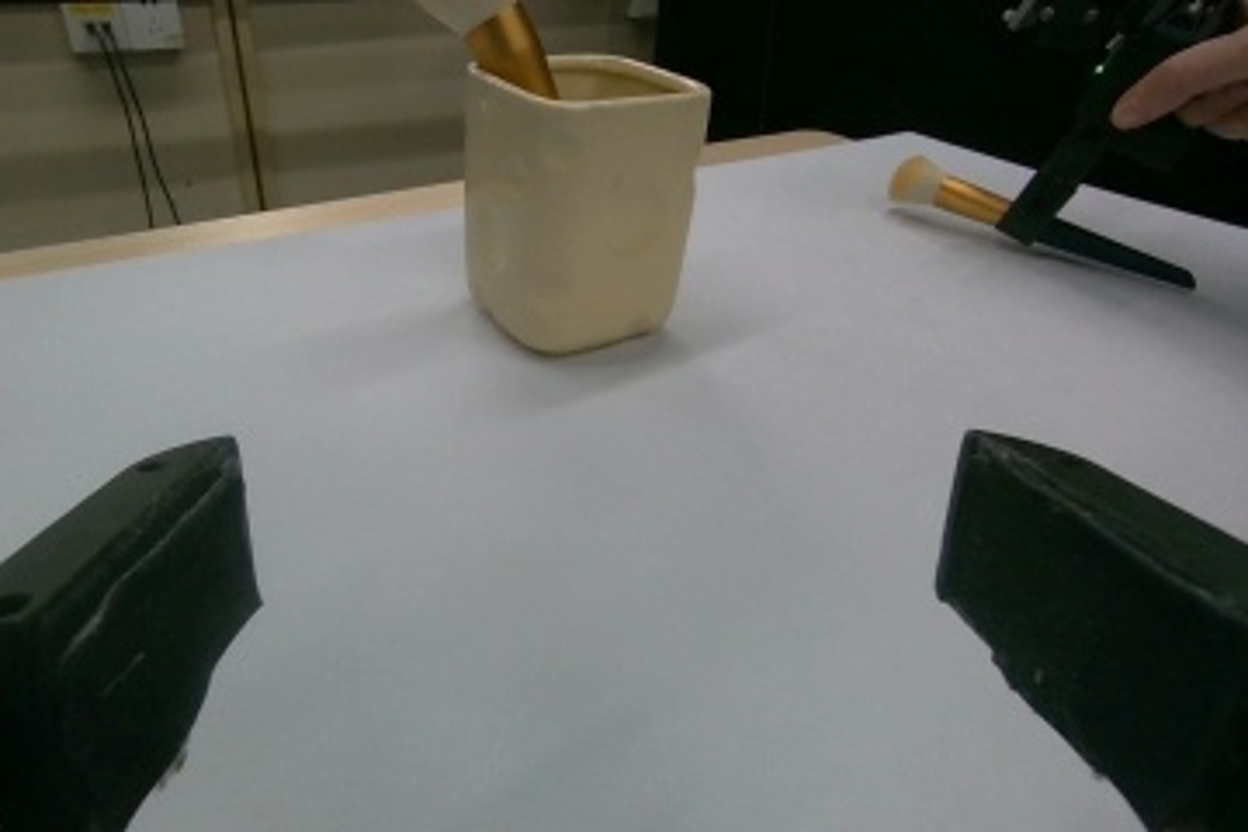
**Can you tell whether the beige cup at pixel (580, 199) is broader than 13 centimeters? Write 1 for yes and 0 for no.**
0

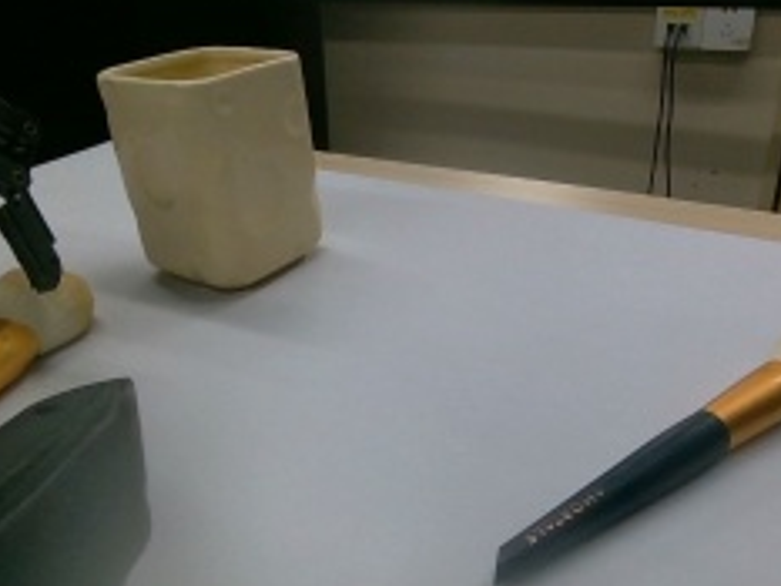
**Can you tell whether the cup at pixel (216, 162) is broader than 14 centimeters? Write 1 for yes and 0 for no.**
0

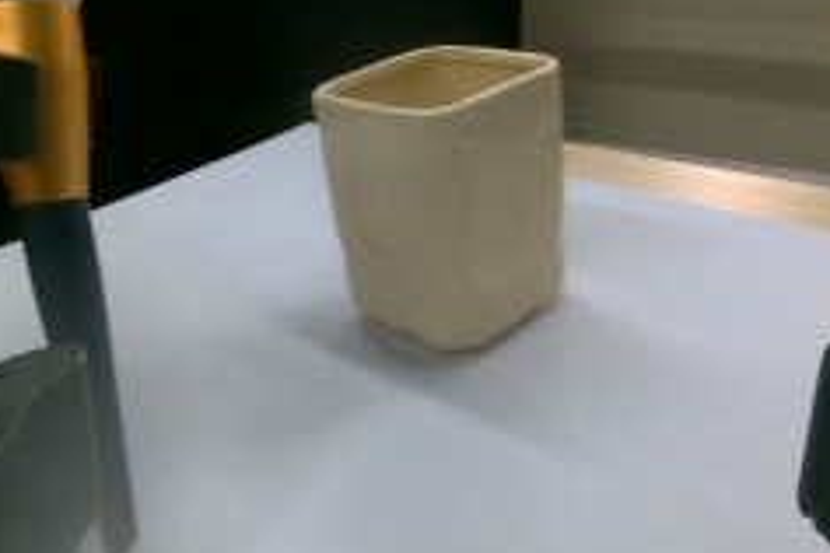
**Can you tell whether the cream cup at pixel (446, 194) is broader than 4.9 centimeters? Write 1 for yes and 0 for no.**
1

